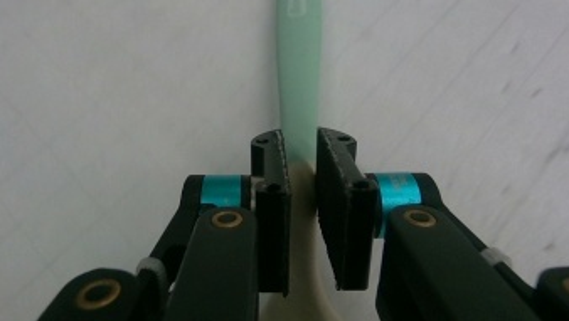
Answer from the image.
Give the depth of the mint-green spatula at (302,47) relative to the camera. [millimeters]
Around 139mm
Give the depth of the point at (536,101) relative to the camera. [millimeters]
Around 133mm
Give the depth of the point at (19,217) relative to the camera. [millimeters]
Around 121mm
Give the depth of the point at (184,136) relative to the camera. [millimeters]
Around 132mm
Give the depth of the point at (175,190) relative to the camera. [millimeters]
Around 124mm
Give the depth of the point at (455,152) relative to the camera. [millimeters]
Around 127mm
